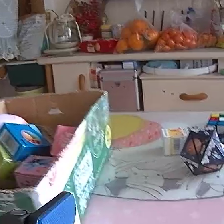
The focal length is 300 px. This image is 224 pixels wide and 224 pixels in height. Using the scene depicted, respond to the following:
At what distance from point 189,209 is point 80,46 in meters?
1.38

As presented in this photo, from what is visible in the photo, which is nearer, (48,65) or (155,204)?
(155,204)

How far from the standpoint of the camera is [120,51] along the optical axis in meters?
1.47

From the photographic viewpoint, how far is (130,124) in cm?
60.9

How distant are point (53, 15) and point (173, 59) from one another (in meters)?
0.84

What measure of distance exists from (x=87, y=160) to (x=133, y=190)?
0.07 metres

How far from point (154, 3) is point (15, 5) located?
2.883ft

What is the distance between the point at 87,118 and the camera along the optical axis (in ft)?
1.23

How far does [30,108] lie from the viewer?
534 mm

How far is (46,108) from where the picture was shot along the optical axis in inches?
20.80

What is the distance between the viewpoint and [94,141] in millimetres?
409

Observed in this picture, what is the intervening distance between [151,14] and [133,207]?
57.97 inches

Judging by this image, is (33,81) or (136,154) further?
(33,81)

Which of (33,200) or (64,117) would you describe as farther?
(64,117)

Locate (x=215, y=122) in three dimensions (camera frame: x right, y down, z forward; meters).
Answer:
(0.161, 0.016, 0.447)

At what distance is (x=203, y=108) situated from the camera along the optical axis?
143.7cm

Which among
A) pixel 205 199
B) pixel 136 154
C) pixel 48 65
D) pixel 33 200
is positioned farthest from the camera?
pixel 48 65

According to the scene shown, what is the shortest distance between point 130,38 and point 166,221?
3.965ft

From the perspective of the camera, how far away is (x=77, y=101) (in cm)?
51.1

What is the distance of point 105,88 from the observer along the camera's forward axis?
5.109 feet

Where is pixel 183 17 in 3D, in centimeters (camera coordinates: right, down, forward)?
(34.4, -47.6, 140.7)

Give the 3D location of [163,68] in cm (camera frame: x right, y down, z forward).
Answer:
(26.1, -22.6, 150.5)

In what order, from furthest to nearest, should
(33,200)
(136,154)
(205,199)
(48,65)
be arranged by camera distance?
1. (48,65)
2. (136,154)
3. (205,199)
4. (33,200)
